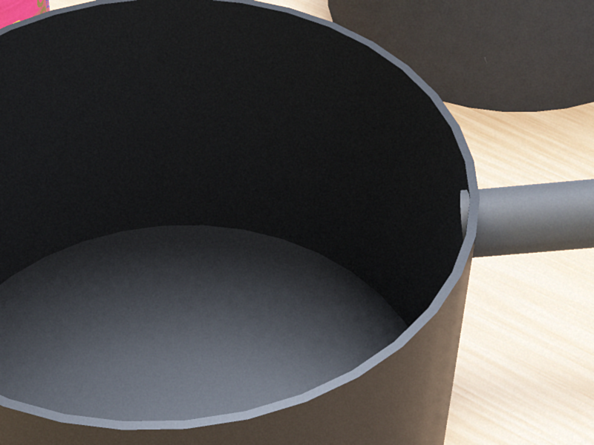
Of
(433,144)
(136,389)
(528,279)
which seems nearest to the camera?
(433,144)

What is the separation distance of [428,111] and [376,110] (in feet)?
0.109

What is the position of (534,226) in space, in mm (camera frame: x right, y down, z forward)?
(74, 1, 535)

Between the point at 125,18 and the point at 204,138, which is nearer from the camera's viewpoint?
the point at 125,18

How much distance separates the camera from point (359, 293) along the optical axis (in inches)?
26.10

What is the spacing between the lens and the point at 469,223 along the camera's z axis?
20.96 inches

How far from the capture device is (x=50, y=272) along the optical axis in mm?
669

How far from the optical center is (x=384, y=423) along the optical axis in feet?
1.695

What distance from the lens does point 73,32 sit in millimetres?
614

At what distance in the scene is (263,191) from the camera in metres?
0.670

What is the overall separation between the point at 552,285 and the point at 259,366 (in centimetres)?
12.3

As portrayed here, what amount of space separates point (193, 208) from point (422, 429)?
0.174 metres

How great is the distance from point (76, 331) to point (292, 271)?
88mm

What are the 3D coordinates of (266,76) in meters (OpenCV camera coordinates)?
(-0.011, -0.054, 0.630)

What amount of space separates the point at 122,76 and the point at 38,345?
4.15 inches

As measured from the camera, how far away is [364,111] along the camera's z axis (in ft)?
2.017

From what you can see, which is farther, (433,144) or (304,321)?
(304,321)

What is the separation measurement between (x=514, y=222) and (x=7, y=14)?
0.276m

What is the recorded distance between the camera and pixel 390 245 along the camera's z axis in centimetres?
64.1

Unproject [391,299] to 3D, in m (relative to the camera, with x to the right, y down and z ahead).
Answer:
(0.036, 0.029, 0.655)

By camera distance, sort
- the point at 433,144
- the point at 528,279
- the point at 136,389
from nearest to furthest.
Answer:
1. the point at 433,144
2. the point at 136,389
3. the point at 528,279

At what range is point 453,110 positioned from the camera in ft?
2.452
